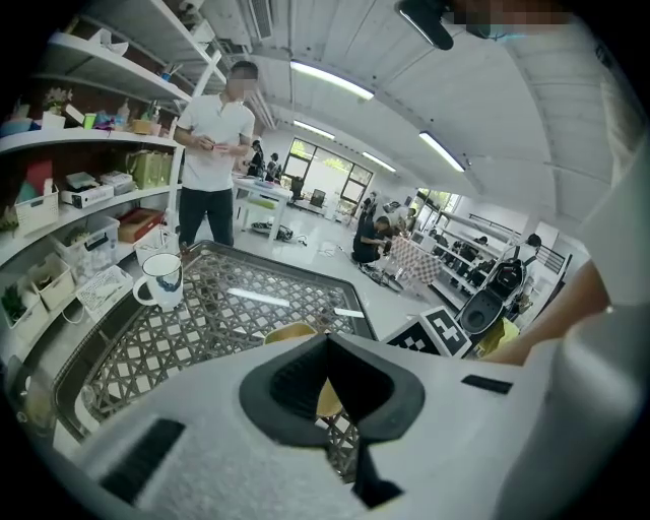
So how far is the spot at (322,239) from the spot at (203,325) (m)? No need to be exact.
3.13
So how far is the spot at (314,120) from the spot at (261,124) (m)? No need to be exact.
2.05
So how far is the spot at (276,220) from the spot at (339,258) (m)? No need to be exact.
1.44
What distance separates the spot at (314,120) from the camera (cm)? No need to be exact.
320
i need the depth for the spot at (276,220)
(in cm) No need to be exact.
157
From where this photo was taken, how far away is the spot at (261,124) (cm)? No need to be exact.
383
